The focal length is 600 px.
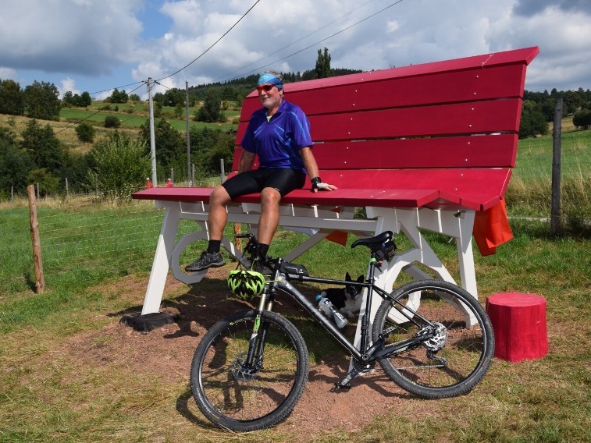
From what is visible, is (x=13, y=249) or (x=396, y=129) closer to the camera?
(x=396, y=129)

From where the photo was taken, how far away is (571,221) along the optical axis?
672 centimetres

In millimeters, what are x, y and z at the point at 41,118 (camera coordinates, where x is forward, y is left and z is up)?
(77897, 32567, 13182)

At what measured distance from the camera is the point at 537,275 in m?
5.52

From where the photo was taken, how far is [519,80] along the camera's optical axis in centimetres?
406

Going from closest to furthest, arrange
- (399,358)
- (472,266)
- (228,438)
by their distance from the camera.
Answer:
(228,438) < (399,358) < (472,266)

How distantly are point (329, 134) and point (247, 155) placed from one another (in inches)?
33.5

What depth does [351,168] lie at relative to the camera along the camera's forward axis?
505 cm

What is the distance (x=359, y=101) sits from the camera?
16.4 ft

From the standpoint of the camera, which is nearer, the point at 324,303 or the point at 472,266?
the point at 324,303

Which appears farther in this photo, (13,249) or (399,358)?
(13,249)

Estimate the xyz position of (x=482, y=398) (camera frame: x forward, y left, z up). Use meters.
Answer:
(3.14, -0.98, -0.93)

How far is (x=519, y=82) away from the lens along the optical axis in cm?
406

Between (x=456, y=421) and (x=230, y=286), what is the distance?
1300 millimetres

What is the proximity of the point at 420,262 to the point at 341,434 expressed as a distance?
49.8 inches

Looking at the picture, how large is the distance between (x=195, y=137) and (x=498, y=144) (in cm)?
5835

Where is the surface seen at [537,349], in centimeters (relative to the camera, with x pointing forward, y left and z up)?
(362, -147, -78)

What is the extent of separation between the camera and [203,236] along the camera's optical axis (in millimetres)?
5010

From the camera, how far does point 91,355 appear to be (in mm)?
4394

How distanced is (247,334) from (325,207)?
123cm

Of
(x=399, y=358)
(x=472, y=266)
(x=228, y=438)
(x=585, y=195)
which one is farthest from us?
(x=585, y=195)

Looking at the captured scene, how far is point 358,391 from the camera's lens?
3369 millimetres

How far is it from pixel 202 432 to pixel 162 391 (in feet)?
2.17
